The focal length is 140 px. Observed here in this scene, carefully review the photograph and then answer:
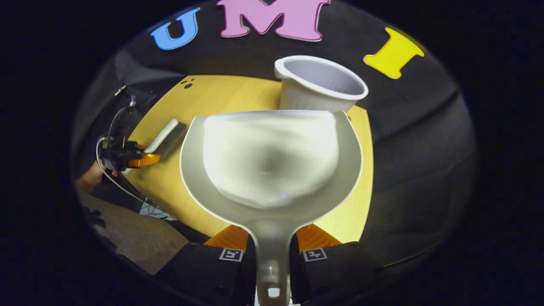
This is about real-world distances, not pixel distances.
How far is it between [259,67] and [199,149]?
48.6 centimetres

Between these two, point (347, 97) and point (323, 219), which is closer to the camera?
point (347, 97)

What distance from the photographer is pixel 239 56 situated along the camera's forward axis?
381 millimetres

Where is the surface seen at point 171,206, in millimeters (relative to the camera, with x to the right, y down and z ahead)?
(-284, 160, 276)

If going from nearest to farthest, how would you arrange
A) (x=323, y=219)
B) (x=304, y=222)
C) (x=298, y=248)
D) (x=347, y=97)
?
(x=298, y=248)
(x=304, y=222)
(x=347, y=97)
(x=323, y=219)

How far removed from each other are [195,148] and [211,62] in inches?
22.35

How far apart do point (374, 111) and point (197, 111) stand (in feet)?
2.411

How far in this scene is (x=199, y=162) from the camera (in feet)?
0.504

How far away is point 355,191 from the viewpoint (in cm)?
30.9

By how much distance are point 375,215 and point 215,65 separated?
3.053 ft

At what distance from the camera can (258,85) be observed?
469 millimetres

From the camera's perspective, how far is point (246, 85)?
0.470m

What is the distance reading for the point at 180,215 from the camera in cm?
26.9

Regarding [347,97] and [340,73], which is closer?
[347,97]

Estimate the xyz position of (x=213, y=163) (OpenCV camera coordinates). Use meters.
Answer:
(-0.076, 0.011, 0.164)

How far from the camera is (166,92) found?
1.572 feet

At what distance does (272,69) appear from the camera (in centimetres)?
43.4

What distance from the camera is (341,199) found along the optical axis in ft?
0.360

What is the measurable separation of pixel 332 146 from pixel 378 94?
1.570 feet

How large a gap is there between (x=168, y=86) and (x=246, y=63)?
484 mm

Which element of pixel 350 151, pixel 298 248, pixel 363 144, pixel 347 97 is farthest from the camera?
pixel 363 144

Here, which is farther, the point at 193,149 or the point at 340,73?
the point at 340,73

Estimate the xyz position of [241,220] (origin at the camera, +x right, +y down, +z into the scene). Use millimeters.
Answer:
(-29, 67, 110)
